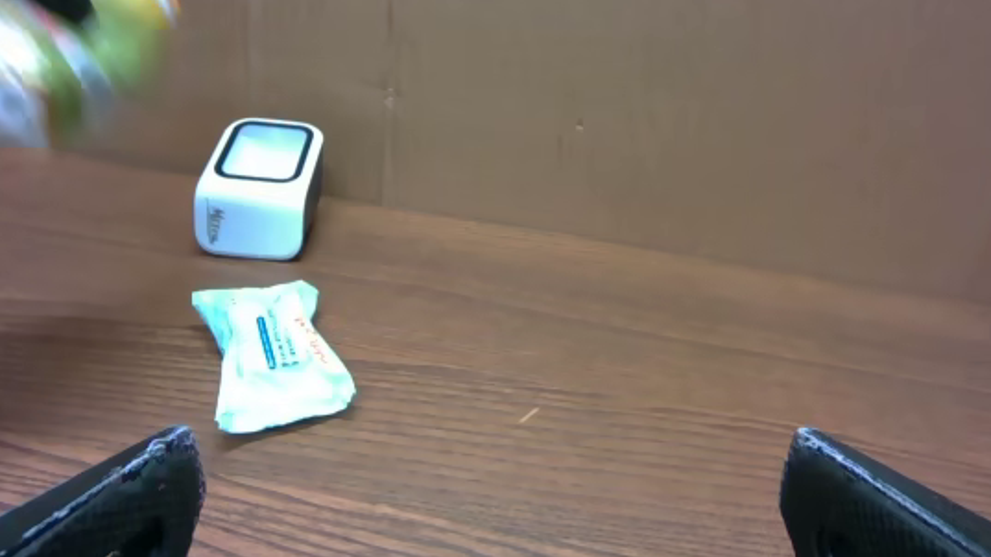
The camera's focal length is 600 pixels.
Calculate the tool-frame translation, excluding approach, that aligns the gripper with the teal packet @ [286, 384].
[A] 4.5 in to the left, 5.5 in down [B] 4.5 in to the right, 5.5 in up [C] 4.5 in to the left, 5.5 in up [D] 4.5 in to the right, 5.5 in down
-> [A] 4.5 in to the left, 5.5 in down
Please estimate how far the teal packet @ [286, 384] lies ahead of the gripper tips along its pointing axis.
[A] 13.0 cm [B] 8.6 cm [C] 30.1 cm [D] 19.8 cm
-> [D] 19.8 cm
